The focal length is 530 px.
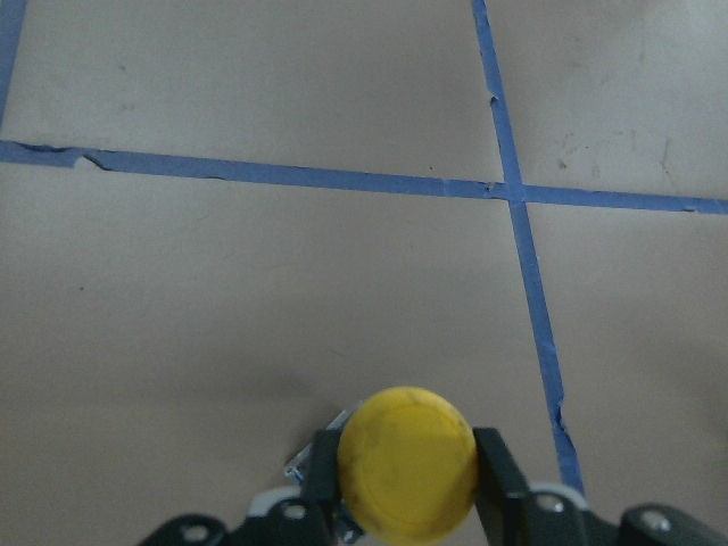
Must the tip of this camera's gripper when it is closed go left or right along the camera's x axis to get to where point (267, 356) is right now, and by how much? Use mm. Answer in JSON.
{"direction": "left", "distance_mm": 52}

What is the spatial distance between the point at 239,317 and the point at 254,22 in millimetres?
158

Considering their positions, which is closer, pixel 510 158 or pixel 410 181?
pixel 410 181

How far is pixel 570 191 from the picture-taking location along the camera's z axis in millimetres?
283

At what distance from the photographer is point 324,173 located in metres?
0.247

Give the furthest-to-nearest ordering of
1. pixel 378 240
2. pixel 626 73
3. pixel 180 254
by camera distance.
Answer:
pixel 626 73, pixel 378 240, pixel 180 254

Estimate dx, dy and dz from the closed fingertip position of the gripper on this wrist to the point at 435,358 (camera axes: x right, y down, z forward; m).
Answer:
(0.017, -0.021, 0.068)

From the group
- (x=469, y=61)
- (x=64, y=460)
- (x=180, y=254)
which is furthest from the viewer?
(x=469, y=61)

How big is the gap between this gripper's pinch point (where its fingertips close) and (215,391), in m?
0.081

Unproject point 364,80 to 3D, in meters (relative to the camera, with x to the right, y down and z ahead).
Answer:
(-0.003, -0.099, 0.275)

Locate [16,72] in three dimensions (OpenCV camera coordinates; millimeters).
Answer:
(-153, -86, 226)

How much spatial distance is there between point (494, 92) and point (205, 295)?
0.194 m

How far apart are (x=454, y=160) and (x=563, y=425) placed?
137mm

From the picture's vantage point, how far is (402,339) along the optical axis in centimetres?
22.7

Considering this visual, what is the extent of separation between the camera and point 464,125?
0.281 metres

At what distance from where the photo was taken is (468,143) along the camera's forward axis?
0.277m

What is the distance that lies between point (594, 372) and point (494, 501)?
136mm

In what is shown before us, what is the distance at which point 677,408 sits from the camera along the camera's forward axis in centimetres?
24.9

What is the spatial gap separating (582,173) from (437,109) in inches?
3.48

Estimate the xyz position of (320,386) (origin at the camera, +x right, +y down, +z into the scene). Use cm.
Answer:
(-2.0, 4.7, 21.0)

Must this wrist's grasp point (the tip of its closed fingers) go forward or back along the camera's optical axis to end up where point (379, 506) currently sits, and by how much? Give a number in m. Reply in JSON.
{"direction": "back", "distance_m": 0.029}

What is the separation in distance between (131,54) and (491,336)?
8.34 inches

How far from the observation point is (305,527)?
0.107m

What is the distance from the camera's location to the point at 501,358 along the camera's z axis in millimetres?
235

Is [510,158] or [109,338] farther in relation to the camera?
[510,158]

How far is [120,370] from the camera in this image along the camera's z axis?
0.194m

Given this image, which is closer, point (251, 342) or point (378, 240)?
point (251, 342)
